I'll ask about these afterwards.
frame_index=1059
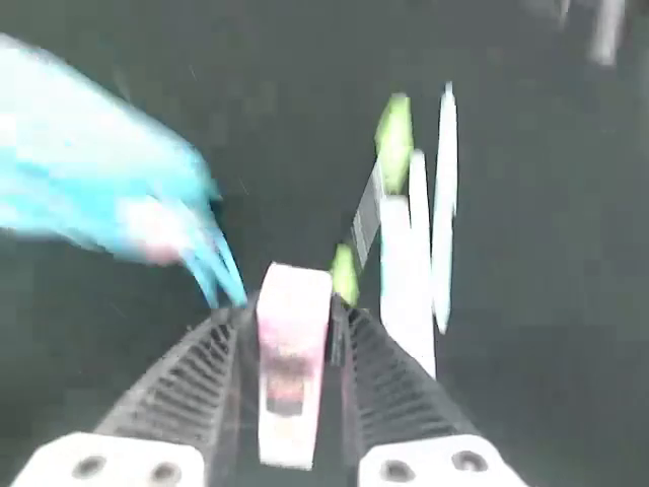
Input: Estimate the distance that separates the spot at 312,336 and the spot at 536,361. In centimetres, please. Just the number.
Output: 26.2
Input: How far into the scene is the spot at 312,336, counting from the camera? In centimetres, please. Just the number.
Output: 11.9
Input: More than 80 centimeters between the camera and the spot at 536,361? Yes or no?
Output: No.
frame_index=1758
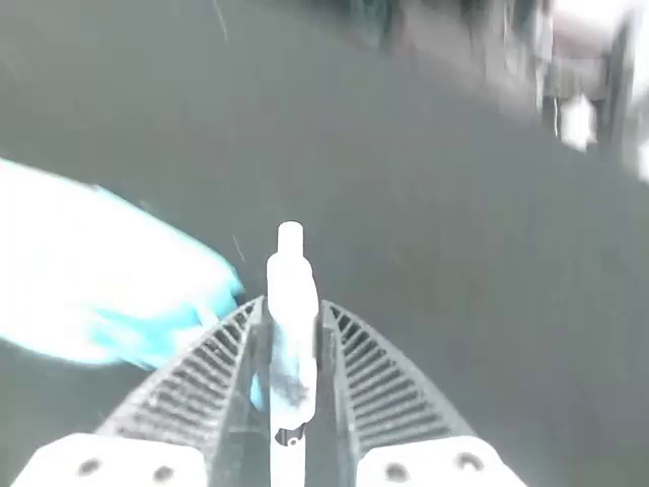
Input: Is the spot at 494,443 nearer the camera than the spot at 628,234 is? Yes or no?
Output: Yes.
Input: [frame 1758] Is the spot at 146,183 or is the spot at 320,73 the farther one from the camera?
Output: spot at 320,73
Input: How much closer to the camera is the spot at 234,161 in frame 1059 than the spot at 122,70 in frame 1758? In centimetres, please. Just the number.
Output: 8.3
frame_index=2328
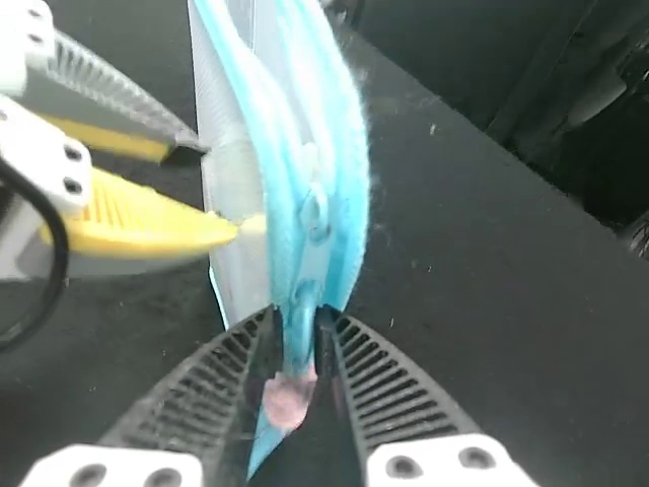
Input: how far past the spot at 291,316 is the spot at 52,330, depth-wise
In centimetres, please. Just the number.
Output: 12.5
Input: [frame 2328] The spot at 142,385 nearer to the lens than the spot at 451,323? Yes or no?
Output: Yes.
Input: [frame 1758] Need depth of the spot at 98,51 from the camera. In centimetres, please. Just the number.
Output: 40.3
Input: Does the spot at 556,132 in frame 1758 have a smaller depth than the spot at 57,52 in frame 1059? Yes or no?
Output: No.
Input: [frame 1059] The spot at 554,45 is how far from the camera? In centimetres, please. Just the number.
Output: 37.6
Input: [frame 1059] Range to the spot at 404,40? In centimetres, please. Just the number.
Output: 35.4
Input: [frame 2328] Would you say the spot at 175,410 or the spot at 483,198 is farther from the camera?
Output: spot at 483,198
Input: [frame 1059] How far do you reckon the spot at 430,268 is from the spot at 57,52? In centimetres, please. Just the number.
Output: 29.2
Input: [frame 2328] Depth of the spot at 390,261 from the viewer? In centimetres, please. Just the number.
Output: 34.6
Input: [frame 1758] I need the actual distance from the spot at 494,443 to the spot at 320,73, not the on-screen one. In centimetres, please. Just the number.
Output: 33.3
